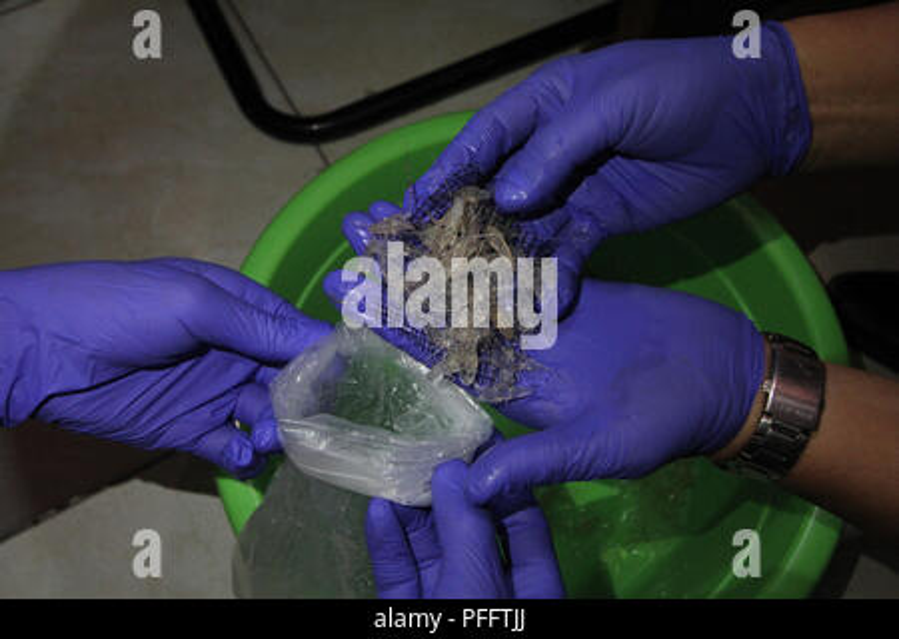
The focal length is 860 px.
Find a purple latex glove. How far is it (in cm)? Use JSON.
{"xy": [620, 388], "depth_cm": 37.7}
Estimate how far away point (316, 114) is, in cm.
60.5
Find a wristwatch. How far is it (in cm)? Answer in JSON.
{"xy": [784, 410], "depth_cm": 37.8}
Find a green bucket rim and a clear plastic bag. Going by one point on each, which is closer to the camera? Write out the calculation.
Green bucket rim: at (444, 130), depth ≈ 46.1 cm
Clear plastic bag: at (372, 418), depth ≈ 41.7 cm
Depths: 41.7 < 46.1
Closer: clear plastic bag
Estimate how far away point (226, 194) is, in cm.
59.2
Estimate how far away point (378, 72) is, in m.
0.623
